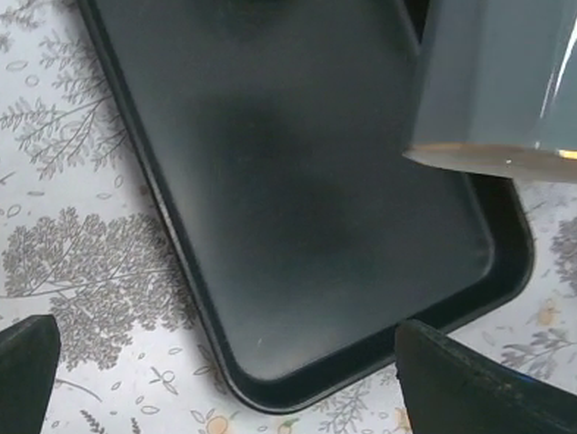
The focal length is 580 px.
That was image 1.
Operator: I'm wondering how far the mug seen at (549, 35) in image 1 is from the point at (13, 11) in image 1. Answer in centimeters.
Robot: 27.4
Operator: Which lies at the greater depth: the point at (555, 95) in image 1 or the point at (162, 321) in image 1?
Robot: point at (162, 321) in image 1
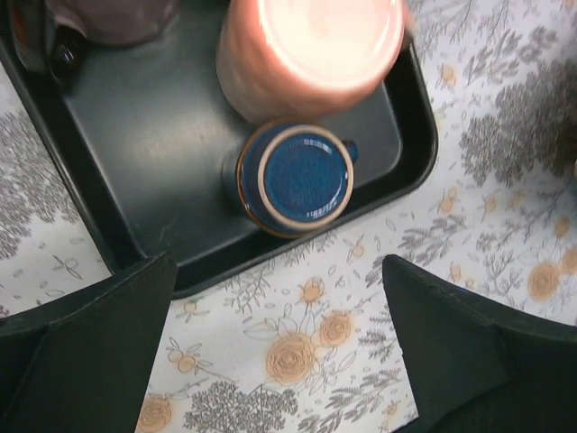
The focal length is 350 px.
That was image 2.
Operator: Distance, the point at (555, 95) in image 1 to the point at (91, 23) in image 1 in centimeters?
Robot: 23.6
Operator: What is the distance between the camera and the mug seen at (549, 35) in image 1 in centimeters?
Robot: 18.3
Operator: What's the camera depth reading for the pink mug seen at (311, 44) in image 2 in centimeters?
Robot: 15.6
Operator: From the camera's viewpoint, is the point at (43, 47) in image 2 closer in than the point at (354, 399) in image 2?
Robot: yep
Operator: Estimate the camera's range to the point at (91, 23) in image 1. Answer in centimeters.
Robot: 31.0
